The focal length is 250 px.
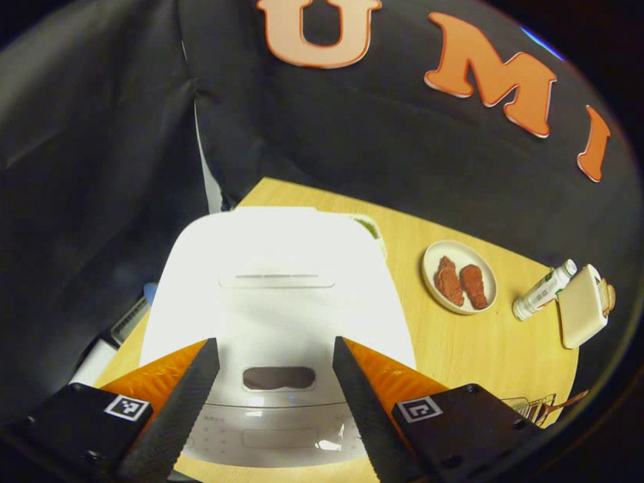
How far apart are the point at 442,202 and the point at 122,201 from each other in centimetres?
92.6

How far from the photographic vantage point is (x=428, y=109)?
468 millimetres

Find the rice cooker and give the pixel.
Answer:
[276, 275]

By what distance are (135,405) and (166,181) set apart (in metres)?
0.864

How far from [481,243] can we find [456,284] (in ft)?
0.865

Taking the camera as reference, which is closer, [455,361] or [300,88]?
[455,361]

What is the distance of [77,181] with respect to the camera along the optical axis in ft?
1.189

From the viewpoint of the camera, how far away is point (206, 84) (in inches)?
23.50

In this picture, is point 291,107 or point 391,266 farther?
point 291,107

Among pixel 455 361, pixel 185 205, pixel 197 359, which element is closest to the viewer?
pixel 197 359

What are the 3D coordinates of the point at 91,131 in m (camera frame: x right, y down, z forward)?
(-0.536, -0.320, 0.344)

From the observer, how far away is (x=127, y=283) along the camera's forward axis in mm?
679

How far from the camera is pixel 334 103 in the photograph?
1.815ft

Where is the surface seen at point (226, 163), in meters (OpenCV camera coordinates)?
(-0.356, -0.345, 0.863)

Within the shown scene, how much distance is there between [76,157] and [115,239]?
0.333 meters

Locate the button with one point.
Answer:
(279,377)

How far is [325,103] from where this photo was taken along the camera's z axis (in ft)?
1.844

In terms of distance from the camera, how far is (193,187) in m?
0.877

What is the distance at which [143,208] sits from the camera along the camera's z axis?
652 mm
